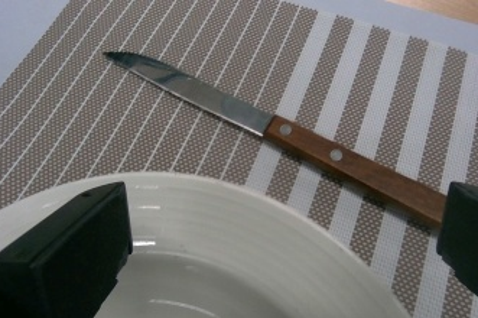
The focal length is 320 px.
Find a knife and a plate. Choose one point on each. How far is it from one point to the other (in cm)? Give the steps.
Knife: pixel (402, 191), depth ≈ 14.2 cm
Plate: pixel (237, 278), depth ≈ 11.5 cm
Offset in the image plane ≈ 7.9 cm
Depth offset = 14.2 − 11.5 = 2.7 cm
Distance = √(offset in the image plane² + depth offset²) = √(7.9² + 2.7²) = 8.3 cm
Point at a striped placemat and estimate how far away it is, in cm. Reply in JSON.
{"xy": [439, 112], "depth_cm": 16.8}
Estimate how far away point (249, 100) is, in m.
0.173
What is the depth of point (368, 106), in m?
0.170
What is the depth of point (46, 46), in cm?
18.9
